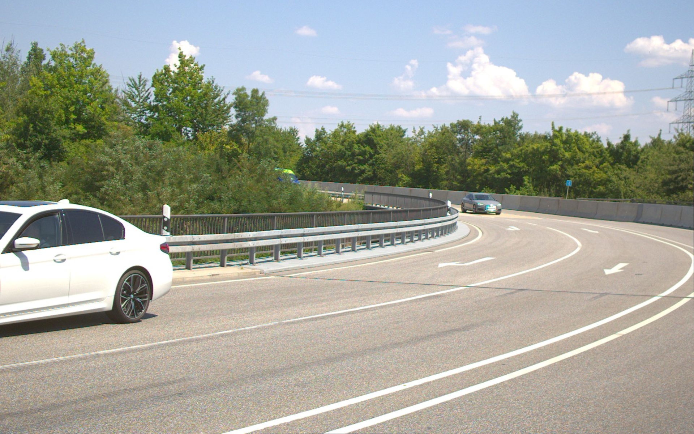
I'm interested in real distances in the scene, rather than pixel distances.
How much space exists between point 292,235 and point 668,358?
14632 mm

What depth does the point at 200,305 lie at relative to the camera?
18042 mm

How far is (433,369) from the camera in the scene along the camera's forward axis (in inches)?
469

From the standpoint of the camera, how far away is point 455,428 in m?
8.86

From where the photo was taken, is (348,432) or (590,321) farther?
(590,321)

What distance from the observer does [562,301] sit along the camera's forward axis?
2051cm

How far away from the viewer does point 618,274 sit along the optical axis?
2769 cm

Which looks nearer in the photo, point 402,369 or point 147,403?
point 147,403

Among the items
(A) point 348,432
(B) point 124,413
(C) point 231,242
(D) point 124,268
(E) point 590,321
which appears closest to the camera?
(A) point 348,432

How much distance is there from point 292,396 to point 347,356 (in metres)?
2.66

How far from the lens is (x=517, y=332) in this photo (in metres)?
15.5

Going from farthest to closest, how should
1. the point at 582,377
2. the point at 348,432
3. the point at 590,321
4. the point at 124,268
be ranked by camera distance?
the point at 590,321 → the point at 124,268 → the point at 582,377 → the point at 348,432

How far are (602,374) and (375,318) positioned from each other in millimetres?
5388

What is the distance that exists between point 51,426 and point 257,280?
47.2 feet

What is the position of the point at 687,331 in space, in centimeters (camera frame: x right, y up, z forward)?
(447, -154, 1616)

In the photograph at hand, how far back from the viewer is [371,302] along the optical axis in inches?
759

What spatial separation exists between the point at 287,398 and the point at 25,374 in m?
2.69

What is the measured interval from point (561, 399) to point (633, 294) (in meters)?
12.6

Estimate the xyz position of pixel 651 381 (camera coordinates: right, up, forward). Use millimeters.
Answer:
(2830, -1548, 11442)

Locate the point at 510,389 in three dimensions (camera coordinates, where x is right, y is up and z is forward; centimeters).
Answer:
(146, -154, 1086)

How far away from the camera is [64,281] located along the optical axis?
1402 centimetres

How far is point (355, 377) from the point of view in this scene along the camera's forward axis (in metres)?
11.3
